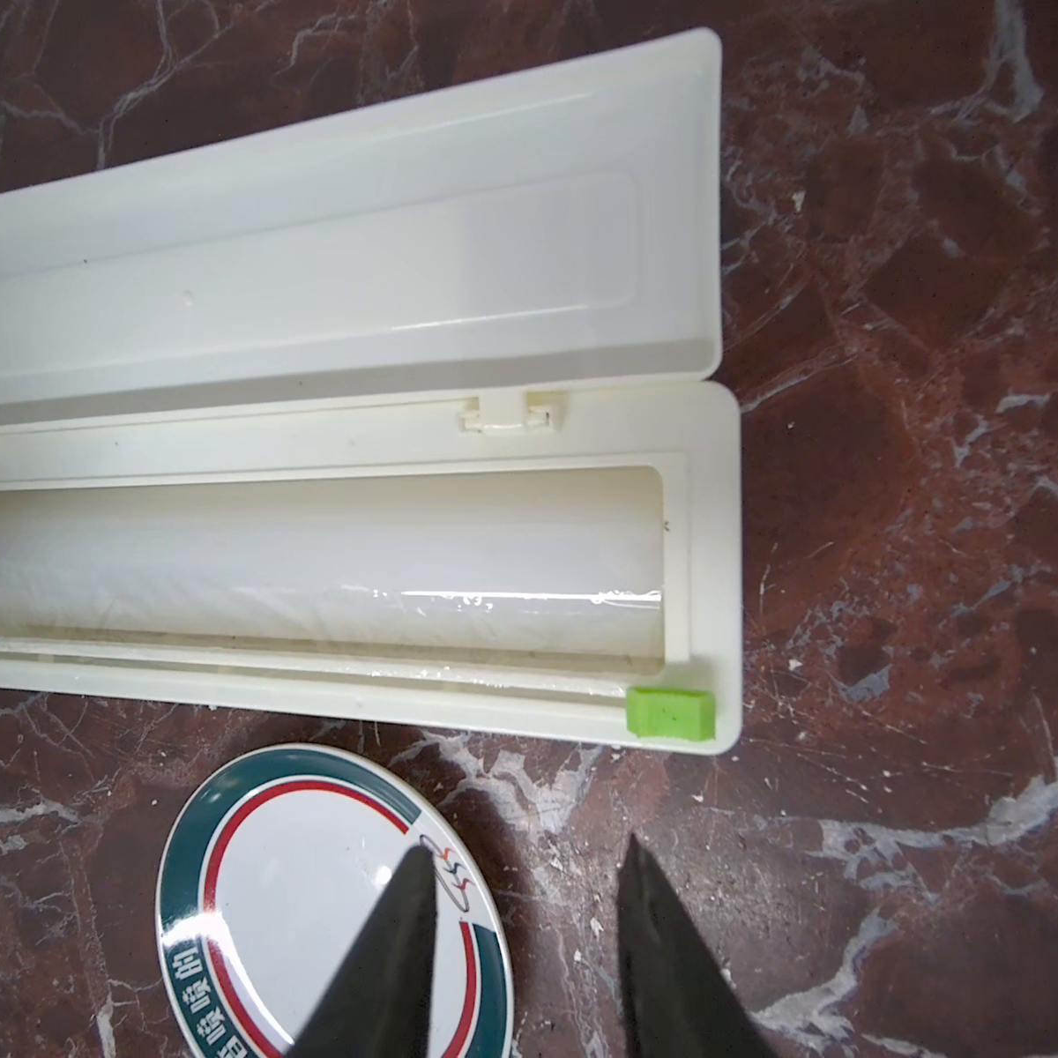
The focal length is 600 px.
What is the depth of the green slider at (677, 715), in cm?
14.7
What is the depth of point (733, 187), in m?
0.22
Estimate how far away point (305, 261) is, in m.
0.18
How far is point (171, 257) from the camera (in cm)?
19.8
